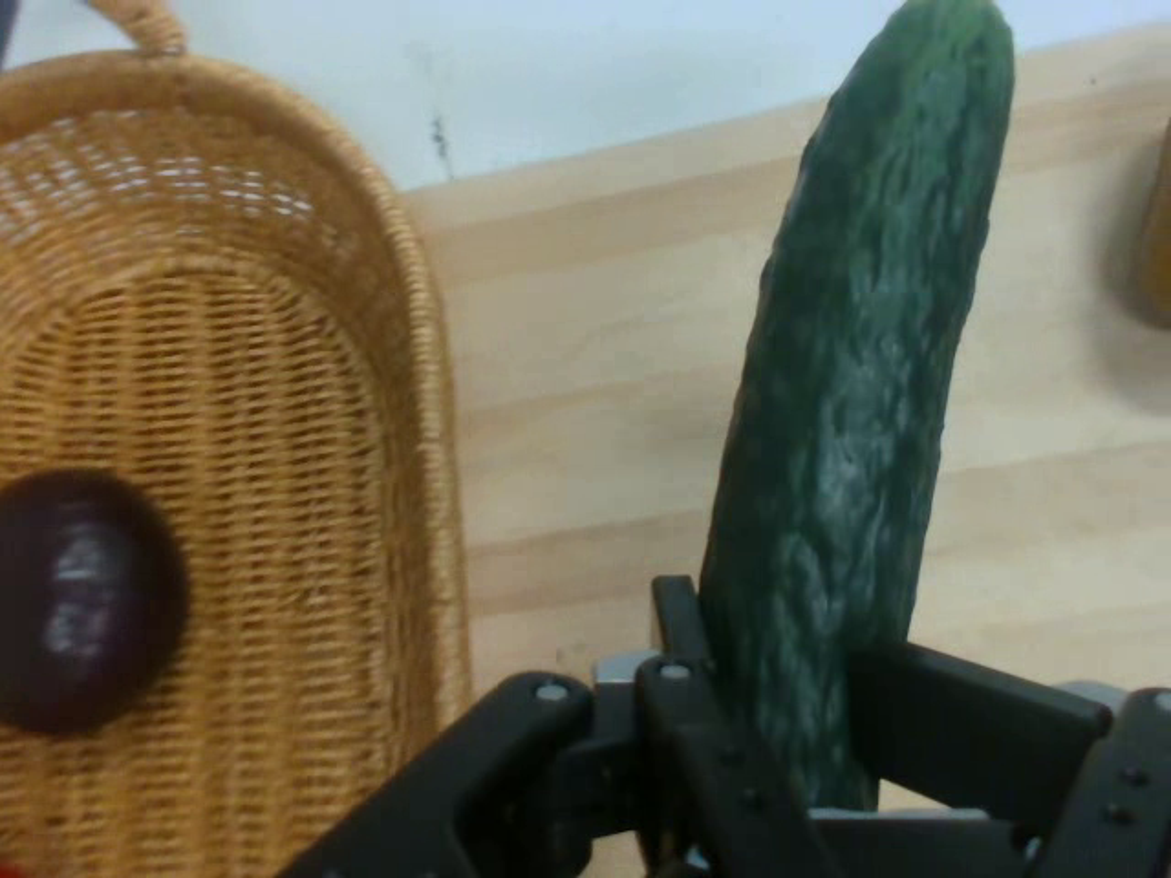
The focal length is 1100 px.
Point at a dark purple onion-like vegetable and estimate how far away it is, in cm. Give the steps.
Location: (83, 597)
Endpoints: (95, 471), (95, 728)
Size in the image = 728 − 471 = 257 px
Actual size ≈ 7.9 cm
Depth = focal length × actual size / size in the image = 1100 × 7.9 / 257 = 33.8 cm
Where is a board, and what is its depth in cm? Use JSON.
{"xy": [586, 456], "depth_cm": 37.0}
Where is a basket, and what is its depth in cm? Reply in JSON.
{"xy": [258, 328], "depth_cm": 39.9}
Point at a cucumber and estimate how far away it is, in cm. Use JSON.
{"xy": [860, 421], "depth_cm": 15.9}
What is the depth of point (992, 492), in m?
0.342
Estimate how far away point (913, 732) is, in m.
0.148
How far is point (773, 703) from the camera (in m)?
0.151
